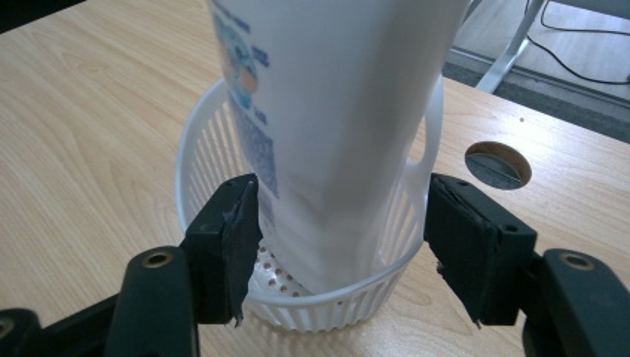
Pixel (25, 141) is zero centimetres above the table.
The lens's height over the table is twenty centimetres.
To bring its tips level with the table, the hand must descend ten centimetres.
